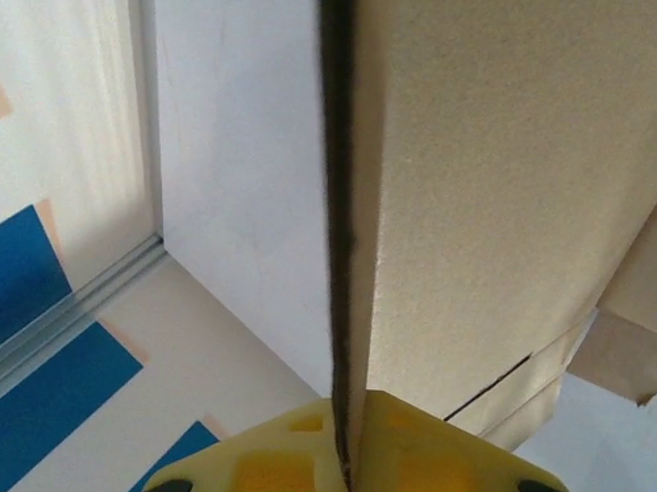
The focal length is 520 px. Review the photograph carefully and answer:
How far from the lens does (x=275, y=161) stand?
42.4 cm

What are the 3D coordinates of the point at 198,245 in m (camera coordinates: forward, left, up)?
(0.671, 0.167, 0.001)

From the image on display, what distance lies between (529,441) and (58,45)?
50.4 cm

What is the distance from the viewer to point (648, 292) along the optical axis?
0.240 meters

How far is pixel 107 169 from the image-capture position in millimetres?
578

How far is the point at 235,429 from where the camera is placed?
29.18 inches

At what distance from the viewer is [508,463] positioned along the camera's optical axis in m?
0.067

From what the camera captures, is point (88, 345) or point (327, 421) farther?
point (88, 345)

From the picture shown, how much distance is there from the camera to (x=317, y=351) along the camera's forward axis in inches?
24.73

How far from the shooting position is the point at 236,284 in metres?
0.669

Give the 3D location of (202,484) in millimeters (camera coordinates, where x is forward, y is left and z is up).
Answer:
(64, 15, -29)

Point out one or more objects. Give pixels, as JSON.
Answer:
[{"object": "cardboard", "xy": [520, 120]}]

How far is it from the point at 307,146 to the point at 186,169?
0.211 meters

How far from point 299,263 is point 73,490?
44.3 cm

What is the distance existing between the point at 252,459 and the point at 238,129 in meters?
0.385

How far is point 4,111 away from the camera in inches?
16.13

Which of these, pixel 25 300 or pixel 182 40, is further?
pixel 25 300

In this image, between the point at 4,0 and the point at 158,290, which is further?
the point at 158,290
